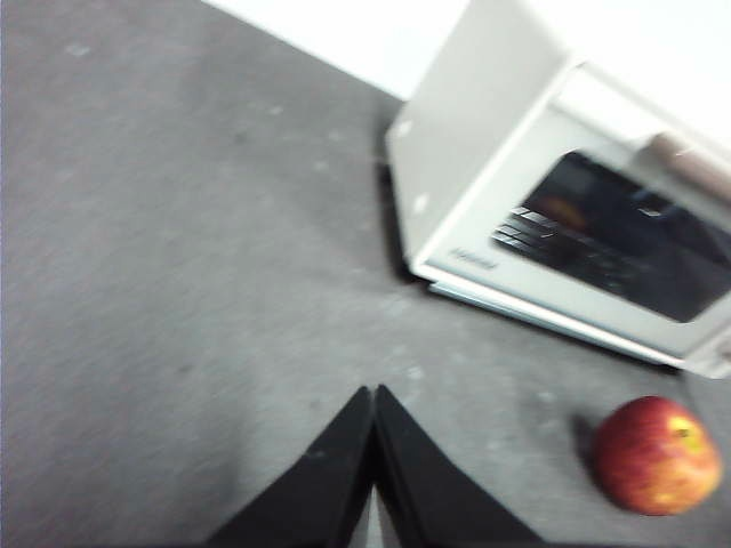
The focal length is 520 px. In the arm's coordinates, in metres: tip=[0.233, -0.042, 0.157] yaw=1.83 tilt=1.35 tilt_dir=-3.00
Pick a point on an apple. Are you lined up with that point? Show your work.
Apple: pixel (657, 456)
Where the gripper would land if lowered vertically: below the picture
Error right in the picture ~ 0.251 m
Error up in the picture ~ 0.126 m
Picture right, in the arm's axes = (cos(yaw), sin(yaw)) = (cos(1.83), sin(1.83)) = (-0.256, 0.967)
Picture up, in the arm's axes = (-sin(yaw), cos(yaw)) = (-0.967, -0.256)
Move = error right * picture right + error up * picture up = 0.251 * (-0.256, 0.967) + 0.126 * (-0.967, -0.256) = (-0.186, 0.210) m
Goal = tip + move = (0.233, -0.042) + (-0.186, 0.210) = (0.047, 0.168) m
Length of the move = sqrt((-0.186)**2 + 0.210**2) = 0.281 m
Lined up (within 0.02 m)? 0.281 >= 0.02, so no
